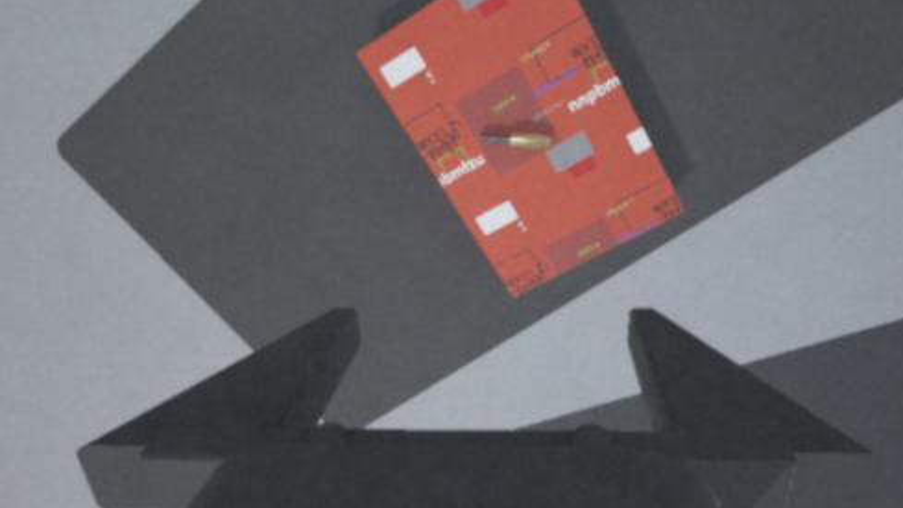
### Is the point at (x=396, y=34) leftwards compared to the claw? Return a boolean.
True

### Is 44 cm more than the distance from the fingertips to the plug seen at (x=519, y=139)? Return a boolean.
True

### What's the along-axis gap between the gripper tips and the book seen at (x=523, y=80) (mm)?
195 mm

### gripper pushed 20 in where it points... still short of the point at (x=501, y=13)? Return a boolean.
False

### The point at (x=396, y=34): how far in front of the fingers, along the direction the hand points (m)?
0.196 m

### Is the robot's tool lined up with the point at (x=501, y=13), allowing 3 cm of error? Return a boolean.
False

